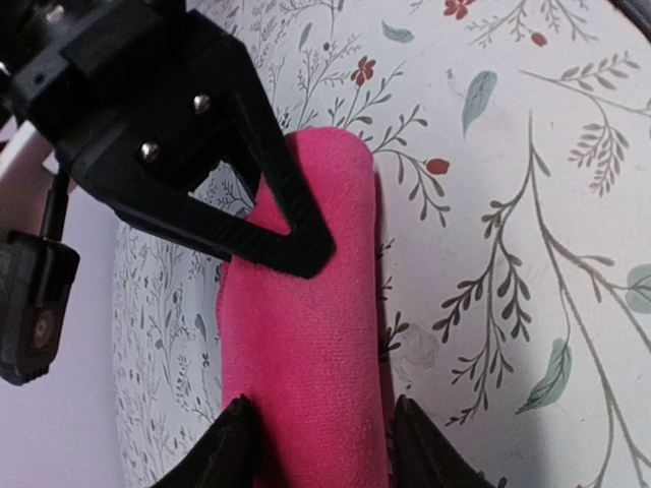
true distance the spot at pixel (381, 32) to the spot at pixel (145, 389) - 0.422 m.
measured depth of the spot at pixel (145, 389) - 0.349 m.
the spot at pixel (432, 385) camera range - 0.118 m.
the spot at pixel (140, 459)–the spot at pixel (422, 188) distance - 0.474 m.
the spot at pixel (160, 317) depth (from camera) - 0.330 m.
farthest of the spot at pixel (140, 459) and the spot at pixel (381, 32) - The spot at pixel (140, 459).
